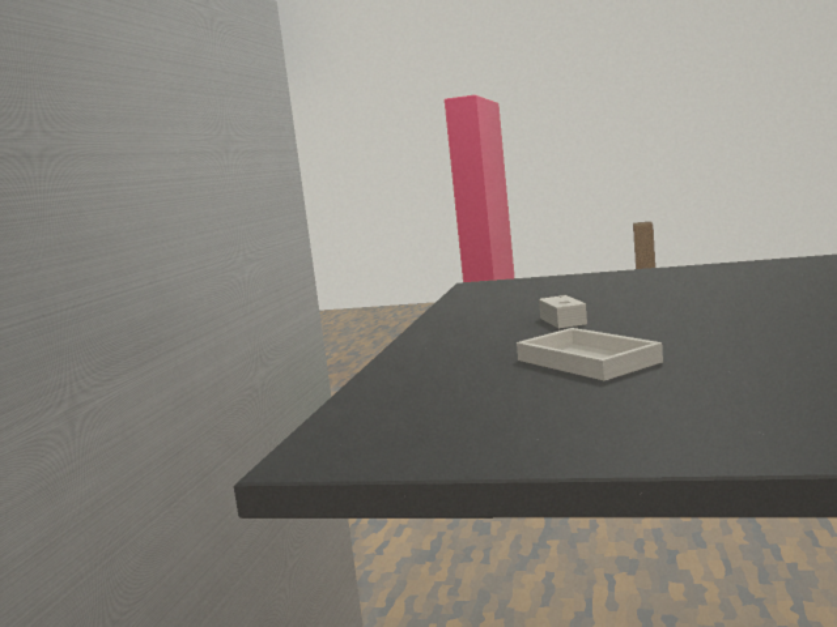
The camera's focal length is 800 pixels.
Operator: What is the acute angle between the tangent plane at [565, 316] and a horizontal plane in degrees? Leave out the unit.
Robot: 90
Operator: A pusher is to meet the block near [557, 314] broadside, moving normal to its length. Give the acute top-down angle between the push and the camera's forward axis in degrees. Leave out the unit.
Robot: 81
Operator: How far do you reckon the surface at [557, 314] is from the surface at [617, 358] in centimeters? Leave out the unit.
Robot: 24.5
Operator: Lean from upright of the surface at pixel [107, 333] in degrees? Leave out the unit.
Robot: 0
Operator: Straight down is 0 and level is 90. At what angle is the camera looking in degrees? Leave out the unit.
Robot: 80
